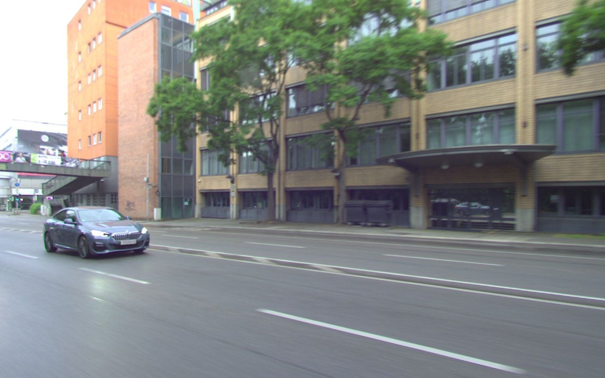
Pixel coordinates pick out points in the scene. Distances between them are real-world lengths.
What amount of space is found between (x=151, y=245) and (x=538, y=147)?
57.7 ft

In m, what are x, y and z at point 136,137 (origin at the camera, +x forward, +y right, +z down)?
(38.99, -16.76, -5.09)

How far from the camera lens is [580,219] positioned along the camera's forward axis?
20636 mm

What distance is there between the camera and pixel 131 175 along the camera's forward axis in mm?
39517

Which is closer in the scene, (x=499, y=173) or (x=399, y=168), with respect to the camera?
(x=499, y=173)

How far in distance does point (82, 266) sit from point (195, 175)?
97.7ft

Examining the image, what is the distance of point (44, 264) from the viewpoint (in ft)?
31.9

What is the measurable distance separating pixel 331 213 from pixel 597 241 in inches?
691

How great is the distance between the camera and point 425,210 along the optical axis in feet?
83.3

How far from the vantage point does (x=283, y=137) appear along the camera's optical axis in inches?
1288

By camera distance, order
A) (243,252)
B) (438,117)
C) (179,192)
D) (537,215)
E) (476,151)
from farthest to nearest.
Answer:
(179,192) > (438,117) > (537,215) > (476,151) > (243,252)

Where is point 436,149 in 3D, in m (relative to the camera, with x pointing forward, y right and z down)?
(20.99, 6.91, -1.97)

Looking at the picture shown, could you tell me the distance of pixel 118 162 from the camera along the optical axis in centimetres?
4139

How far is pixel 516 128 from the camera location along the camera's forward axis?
22.3 m

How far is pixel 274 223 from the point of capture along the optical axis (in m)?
26.7

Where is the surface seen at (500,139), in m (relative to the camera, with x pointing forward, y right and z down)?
(23.19, 11.22, -2.72)

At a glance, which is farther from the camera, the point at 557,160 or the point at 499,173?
the point at 499,173

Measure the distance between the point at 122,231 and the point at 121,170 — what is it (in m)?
32.1

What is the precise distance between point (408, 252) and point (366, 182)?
16114mm

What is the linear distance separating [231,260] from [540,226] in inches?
719

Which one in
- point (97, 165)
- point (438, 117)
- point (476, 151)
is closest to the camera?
point (476, 151)

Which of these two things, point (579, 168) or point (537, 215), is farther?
point (537, 215)

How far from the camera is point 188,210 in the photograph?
41309 millimetres
